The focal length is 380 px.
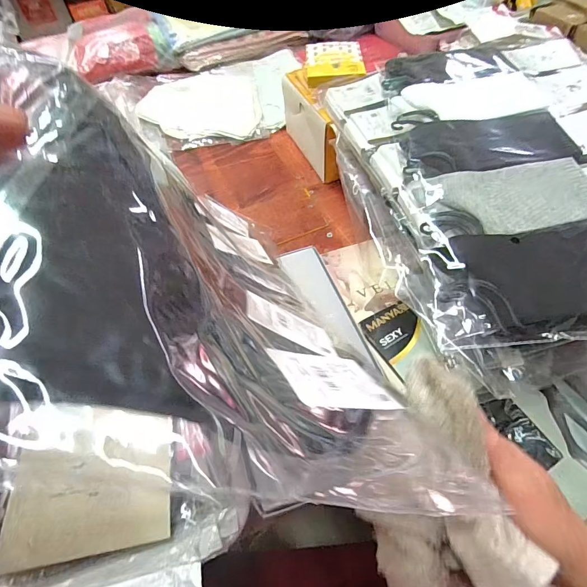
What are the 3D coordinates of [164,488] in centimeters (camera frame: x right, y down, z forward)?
(-11.8, 17.9, 34.6)

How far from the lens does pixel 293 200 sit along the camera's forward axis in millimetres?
716

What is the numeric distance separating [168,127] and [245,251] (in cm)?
62.2

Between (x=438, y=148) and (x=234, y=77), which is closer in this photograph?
(x=438, y=148)

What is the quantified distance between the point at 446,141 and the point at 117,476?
1.578 feet

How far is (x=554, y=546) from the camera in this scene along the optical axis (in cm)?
22.6

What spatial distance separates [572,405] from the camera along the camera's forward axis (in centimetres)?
36.6

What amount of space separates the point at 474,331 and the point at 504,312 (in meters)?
0.035

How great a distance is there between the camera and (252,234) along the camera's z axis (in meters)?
0.471

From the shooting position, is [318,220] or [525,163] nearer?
[525,163]

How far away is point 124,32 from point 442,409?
4.001ft

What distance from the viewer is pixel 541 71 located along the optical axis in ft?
1.587

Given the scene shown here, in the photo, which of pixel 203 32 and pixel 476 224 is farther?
pixel 203 32

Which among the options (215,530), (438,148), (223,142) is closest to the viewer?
(215,530)

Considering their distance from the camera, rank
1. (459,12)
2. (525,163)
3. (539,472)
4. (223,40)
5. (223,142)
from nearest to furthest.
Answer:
(539,472) → (525,163) → (223,142) → (459,12) → (223,40)

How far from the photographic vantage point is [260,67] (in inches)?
39.09

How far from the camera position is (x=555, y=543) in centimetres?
22.7

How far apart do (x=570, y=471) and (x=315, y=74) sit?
0.651m

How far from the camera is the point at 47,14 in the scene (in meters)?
1.949

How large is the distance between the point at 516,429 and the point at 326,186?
20.69 inches

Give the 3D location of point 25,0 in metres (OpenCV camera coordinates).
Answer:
(-1.332, -1.457, 1.879)

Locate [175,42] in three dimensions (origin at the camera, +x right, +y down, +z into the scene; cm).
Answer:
(-31.7, -67.1, 101.2)

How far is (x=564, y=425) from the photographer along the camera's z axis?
0.356 m
